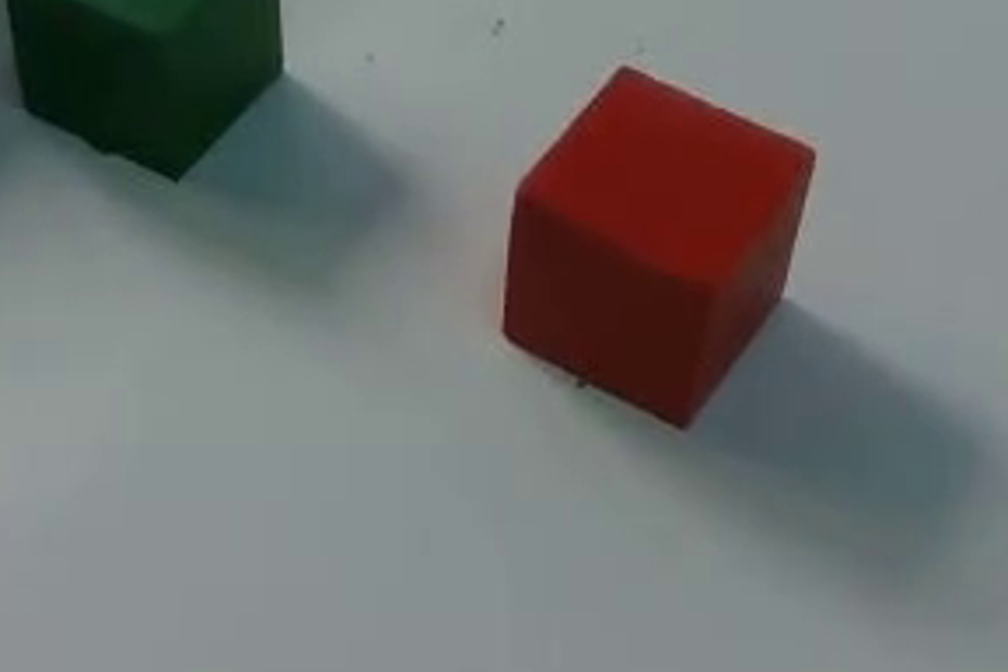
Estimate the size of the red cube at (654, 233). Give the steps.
True span ~ 6.9 cm
Endpoints: (584, 380), (715, 106)
Span in pixels = sqrt((715 - 584)**2 + (380 - 106)**2) = 304 px
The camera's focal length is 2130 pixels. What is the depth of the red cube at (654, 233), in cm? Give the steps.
Distance from the camera = focal length * true span / span in pixels = 2130 * 6.9 / 304 = 48.3 cm
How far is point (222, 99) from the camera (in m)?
0.54
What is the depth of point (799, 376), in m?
0.50
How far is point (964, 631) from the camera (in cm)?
45.1
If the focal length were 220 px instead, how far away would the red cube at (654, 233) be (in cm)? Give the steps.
Distance from the camera = focal length * true span / span in pixels = 220 * 6.9 / 304 = 5.0 cm
